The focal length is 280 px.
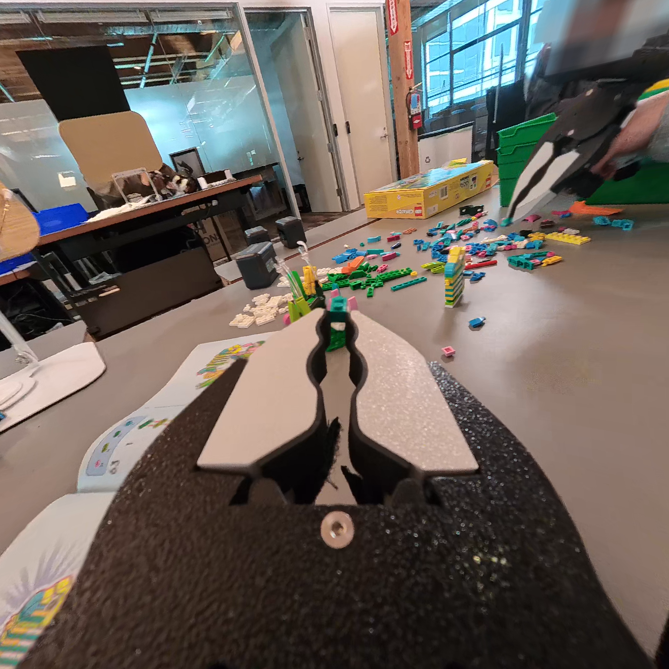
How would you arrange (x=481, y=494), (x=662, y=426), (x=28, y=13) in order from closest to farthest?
(x=481, y=494) < (x=662, y=426) < (x=28, y=13)

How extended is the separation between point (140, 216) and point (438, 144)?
13.660 ft

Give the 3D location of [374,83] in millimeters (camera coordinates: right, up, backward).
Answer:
(610, 3843, -4291)

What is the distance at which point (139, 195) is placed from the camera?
1489 millimetres

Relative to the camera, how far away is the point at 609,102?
0.298 metres

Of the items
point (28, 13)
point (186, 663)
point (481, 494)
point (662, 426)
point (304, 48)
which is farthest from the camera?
point (304, 48)

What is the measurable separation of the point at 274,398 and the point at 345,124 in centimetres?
517.3

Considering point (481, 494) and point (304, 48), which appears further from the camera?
point (304, 48)

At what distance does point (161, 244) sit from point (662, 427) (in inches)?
76.62

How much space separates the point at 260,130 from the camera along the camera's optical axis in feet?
11.980

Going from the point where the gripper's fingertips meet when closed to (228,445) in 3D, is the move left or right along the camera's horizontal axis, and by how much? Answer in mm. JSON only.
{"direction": "left", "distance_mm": 26}

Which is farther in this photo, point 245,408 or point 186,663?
point 245,408

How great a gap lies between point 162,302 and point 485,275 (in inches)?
22.85

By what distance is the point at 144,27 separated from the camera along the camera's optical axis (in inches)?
108.63

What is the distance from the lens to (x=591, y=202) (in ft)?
1.491

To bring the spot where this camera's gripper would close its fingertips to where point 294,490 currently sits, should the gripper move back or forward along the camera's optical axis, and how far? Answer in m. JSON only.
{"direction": "forward", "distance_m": 0.028}

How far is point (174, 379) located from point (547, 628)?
33.5 cm

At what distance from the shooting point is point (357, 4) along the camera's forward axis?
371.8 centimetres

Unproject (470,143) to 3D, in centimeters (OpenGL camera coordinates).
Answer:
(193.6, 272.4, -399.4)

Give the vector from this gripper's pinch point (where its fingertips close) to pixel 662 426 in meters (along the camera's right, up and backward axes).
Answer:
(0.182, -0.060, -0.012)

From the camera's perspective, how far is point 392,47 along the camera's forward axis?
116.37 inches

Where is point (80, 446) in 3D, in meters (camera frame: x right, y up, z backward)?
(-0.226, -0.100, -0.250)

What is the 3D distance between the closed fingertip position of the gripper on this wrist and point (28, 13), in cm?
429.2

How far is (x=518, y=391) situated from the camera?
0.642 ft

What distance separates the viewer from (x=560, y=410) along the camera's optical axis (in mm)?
176

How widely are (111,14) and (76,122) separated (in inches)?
106.50
